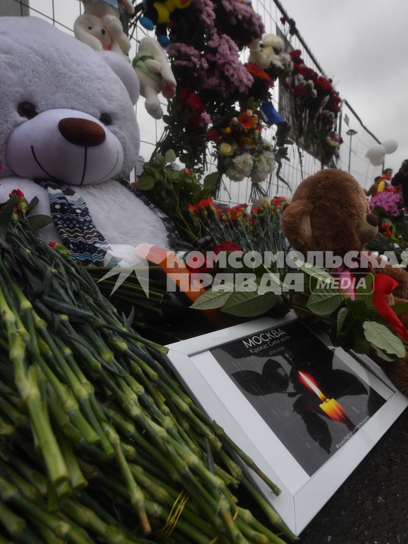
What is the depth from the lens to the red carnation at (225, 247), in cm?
94.1
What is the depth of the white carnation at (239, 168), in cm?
227.9
